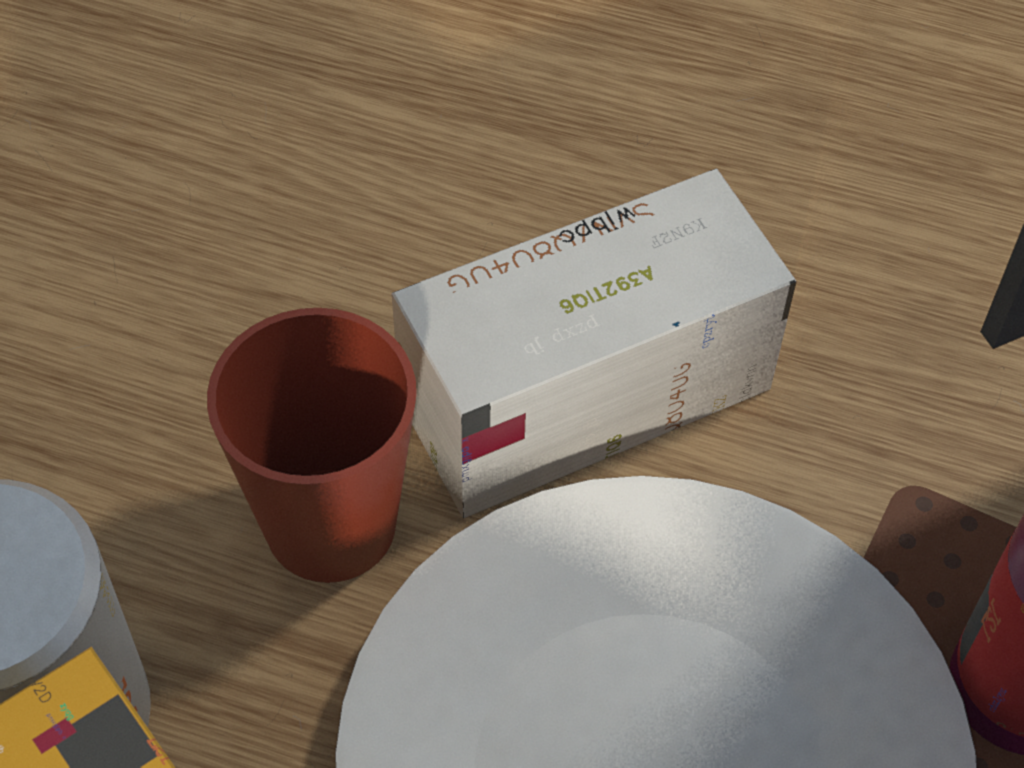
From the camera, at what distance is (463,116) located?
0.81 metres

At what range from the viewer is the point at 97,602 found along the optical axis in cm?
56.3

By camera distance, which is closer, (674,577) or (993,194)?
(674,577)

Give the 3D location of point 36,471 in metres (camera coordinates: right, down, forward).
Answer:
(-0.184, 0.034, 0.707)

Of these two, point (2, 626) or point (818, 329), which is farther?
point (818, 329)

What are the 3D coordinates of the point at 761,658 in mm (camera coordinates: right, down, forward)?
(90, 99, 664)

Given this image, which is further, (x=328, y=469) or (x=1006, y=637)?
(x=328, y=469)

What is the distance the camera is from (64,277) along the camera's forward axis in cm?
75.8

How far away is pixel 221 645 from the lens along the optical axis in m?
0.67

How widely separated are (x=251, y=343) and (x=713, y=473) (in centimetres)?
19.1

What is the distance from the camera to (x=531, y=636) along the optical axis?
2.184 ft

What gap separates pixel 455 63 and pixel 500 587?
27.1 centimetres

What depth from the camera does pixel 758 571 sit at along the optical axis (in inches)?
26.46

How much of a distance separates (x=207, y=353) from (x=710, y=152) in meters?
0.23

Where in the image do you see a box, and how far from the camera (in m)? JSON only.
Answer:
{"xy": [592, 339], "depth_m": 0.654}

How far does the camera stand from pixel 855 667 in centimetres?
65.3

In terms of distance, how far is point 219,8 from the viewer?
84.2 centimetres

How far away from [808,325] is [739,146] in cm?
9.7
